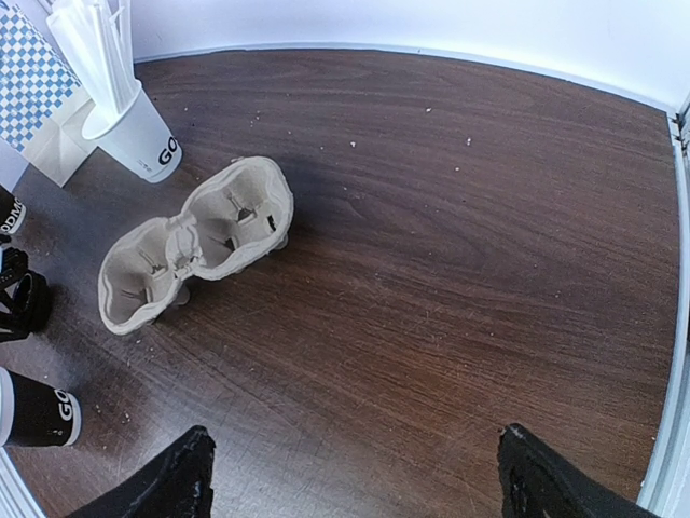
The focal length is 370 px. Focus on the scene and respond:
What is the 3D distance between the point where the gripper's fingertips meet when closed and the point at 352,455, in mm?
166

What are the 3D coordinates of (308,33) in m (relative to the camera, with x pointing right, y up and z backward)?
(-0.061, 0.325, -0.467)

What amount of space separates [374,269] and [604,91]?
333 mm

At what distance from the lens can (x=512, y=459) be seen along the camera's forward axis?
83 millimetres

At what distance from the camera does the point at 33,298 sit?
0.342 meters

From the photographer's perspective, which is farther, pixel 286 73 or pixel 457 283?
pixel 286 73

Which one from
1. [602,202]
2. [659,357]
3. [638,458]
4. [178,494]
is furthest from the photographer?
[602,202]

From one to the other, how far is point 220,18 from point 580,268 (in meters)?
0.606

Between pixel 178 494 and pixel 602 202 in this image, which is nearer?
pixel 178 494

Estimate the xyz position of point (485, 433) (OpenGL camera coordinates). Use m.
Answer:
(0.093, -0.121, -0.220)

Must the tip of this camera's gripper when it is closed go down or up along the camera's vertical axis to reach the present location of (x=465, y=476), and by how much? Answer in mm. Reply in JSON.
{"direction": "down", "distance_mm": 95}

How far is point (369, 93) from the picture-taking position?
0.381 m

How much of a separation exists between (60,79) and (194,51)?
24.8 centimetres

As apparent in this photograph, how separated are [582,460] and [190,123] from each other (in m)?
0.557

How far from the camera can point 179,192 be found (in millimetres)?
387

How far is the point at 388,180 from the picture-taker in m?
0.324

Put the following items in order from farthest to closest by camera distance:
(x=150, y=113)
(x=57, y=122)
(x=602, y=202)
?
(x=57, y=122), (x=150, y=113), (x=602, y=202)

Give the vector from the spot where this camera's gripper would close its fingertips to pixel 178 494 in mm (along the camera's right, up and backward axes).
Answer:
(-44, -4, 23)

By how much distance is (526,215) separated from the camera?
0.915ft

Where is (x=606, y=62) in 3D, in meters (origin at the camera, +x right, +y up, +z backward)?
(0.295, 0.223, -0.308)

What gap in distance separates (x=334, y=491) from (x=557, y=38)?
491 mm

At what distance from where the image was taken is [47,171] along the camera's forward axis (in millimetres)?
448

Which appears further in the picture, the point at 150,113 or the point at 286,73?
the point at 286,73

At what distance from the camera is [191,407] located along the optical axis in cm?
27.5

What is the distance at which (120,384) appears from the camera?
0.984 feet

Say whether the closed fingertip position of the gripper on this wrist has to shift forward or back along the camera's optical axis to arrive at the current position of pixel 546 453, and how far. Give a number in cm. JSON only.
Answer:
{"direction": "back", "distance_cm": 2.1}

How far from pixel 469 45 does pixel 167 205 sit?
1.346ft
